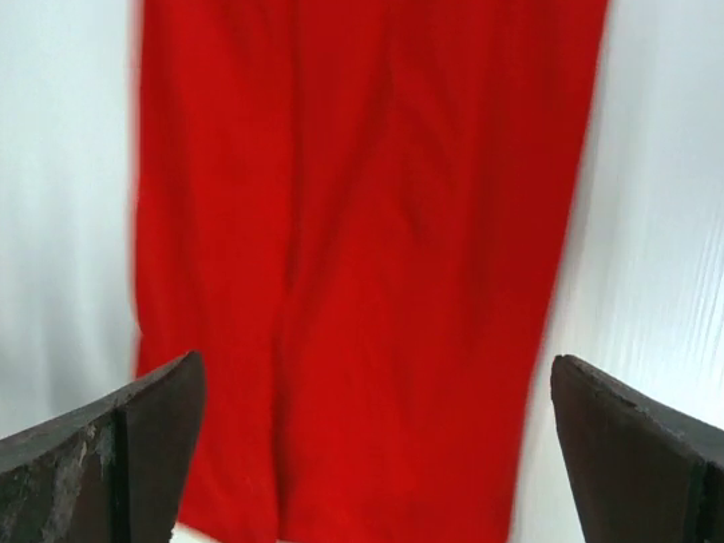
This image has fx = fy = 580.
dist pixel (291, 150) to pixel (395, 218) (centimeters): 6.8
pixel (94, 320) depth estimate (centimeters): 39.4
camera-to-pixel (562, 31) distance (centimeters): 24.1
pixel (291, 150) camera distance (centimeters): 30.5
